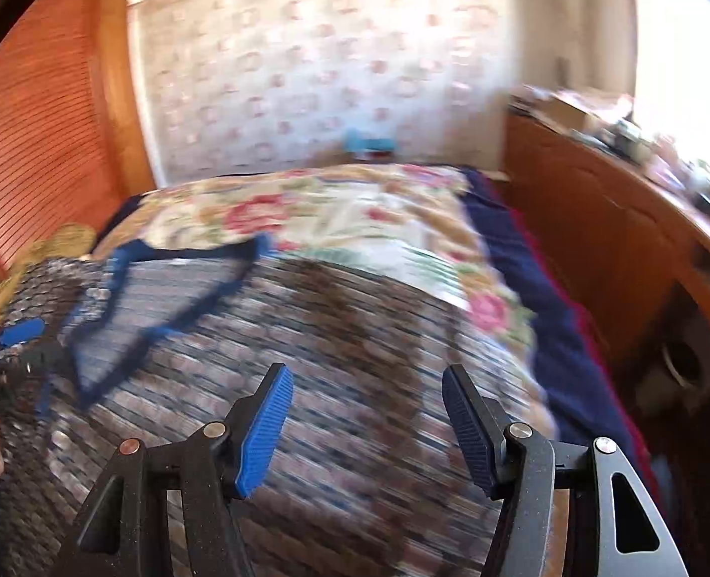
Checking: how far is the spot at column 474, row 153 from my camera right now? Looks like 175 centimeters.
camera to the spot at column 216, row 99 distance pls 154 centimeters.
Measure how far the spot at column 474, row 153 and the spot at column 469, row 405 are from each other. Roughly 203 centimeters.
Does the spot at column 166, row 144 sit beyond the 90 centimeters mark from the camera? Yes.
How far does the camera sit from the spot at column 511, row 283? 65 centimeters.
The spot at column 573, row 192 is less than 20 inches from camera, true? No.
